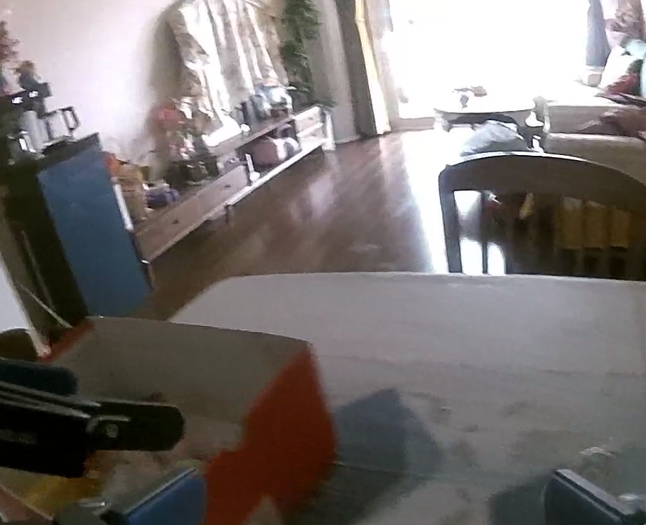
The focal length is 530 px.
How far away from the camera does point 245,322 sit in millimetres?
657

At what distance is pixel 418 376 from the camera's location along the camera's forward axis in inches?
19.12

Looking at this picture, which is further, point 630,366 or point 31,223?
point 31,223

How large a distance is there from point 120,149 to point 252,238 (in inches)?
38.70

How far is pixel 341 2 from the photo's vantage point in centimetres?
454.7

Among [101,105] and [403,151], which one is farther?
[403,151]

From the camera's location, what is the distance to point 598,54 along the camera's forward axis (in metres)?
3.979

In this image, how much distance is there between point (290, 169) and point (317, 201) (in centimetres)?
101.4

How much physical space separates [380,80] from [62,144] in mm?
3364

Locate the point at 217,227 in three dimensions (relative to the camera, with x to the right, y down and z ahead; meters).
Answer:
(-0.707, -0.246, 3.499)

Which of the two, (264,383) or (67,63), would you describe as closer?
(264,383)

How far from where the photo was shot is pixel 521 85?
410.7cm

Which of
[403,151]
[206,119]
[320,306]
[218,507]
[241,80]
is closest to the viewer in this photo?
[218,507]

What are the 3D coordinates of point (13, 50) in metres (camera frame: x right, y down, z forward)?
(-1.434, -1.030, 2.007)

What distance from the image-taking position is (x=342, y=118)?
494.4cm

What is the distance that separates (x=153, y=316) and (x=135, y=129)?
4.120 ft

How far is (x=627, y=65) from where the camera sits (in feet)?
9.553

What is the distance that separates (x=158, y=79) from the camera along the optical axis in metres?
3.202

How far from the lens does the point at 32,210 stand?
2.137m

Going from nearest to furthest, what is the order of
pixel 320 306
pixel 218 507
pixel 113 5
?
pixel 218 507, pixel 320 306, pixel 113 5

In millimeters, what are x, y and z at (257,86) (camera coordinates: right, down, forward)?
(-529, -1395, 4008)

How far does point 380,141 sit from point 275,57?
128.9 centimetres

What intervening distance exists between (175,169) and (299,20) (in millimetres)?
2009
